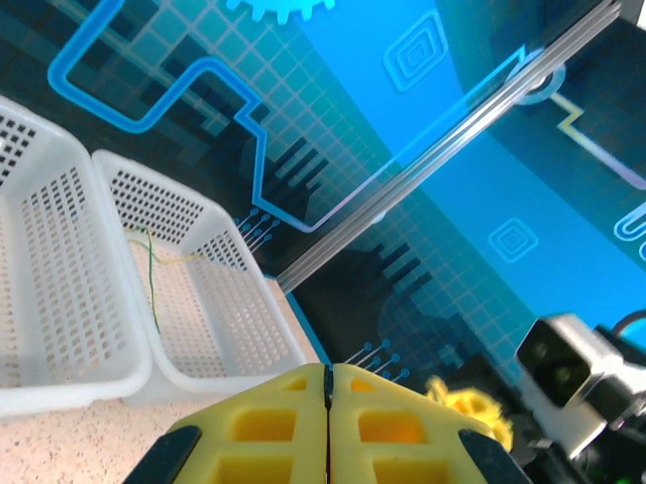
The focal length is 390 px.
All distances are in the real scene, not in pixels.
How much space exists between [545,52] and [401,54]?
39.6cm

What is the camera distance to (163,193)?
0.601 metres

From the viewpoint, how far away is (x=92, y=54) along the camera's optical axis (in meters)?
0.432

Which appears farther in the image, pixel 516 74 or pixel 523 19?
pixel 516 74

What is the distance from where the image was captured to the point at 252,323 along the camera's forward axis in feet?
1.971

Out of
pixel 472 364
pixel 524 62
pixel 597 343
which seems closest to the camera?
pixel 597 343

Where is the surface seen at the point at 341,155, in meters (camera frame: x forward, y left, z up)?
(0.780, -0.037, 0.170)

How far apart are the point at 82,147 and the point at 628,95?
95.1 cm

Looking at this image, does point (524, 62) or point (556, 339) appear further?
point (524, 62)

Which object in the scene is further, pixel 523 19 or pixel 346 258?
pixel 346 258

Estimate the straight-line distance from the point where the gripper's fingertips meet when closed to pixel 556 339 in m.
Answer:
0.189

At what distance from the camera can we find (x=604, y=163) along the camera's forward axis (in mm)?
752

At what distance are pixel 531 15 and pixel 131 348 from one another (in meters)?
0.873

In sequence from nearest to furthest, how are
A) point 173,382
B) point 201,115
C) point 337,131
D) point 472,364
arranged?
point 472,364 < point 173,382 < point 201,115 < point 337,131

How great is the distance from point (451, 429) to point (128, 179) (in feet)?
1.908

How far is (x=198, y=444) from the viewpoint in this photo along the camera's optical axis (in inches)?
2.36

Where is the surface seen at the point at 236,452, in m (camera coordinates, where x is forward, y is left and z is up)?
(0.059, 0.013, -0.032)

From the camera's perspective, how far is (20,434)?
320 millimetres

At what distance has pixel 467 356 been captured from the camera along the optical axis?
782 mm

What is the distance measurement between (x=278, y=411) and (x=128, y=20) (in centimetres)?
49.3

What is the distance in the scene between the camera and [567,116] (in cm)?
80.4

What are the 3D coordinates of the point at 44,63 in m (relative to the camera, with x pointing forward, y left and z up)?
(0.415, 0.297, 0.191)

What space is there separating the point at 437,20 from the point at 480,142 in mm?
321

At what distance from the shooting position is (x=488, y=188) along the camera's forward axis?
0.846 meters

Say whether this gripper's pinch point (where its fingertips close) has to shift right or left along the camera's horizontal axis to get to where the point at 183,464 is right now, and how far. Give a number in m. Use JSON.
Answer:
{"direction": "left", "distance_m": 0.021}

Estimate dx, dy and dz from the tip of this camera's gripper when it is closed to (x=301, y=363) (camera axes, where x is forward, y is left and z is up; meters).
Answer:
(0.460, 0.032, -0.138)

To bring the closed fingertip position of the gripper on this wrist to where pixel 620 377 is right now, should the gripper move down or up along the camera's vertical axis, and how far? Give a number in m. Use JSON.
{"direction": "down", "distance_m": 0.038}
